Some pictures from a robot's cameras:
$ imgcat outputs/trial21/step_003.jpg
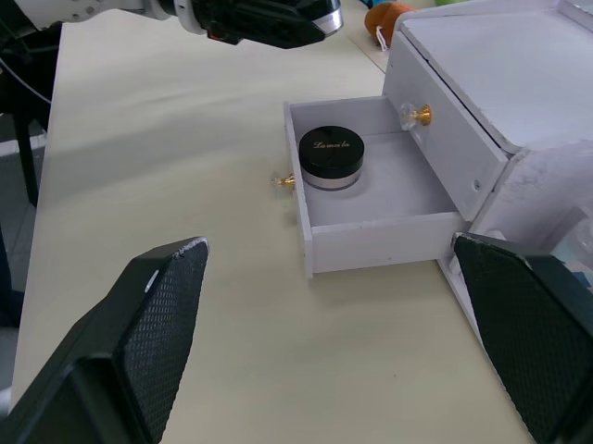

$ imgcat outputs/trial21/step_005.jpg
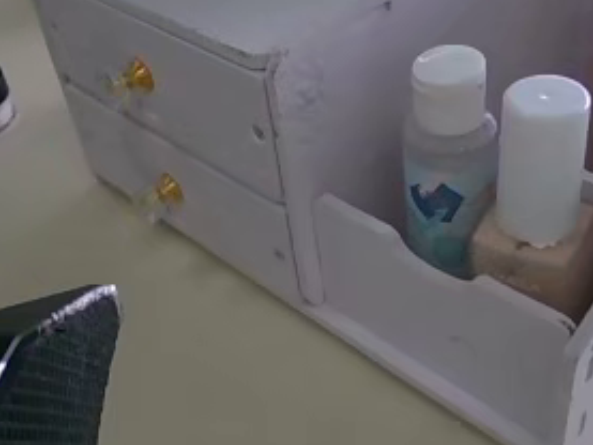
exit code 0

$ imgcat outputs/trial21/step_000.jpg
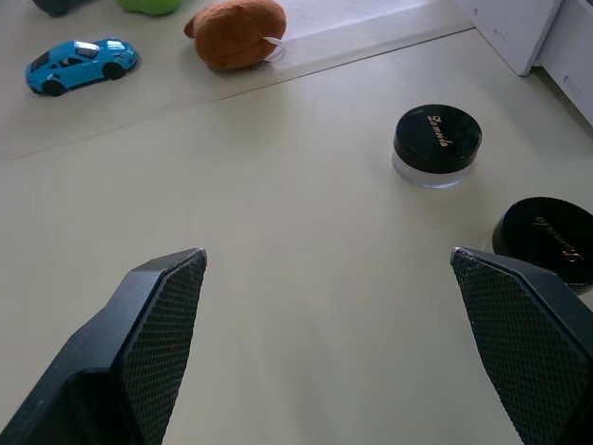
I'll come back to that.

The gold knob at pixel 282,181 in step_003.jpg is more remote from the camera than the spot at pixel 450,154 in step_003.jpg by 3.2 inches.
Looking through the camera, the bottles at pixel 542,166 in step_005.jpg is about 9.3 inches away.
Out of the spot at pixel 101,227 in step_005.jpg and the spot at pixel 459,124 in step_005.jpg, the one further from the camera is the spot at pixel 101,227 in step_005.jpg.
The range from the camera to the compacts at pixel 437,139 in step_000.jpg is 9.2 inches.
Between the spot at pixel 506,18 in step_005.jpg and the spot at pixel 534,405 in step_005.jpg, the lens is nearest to the spot at pixel 534,405 in step_005.jpg.
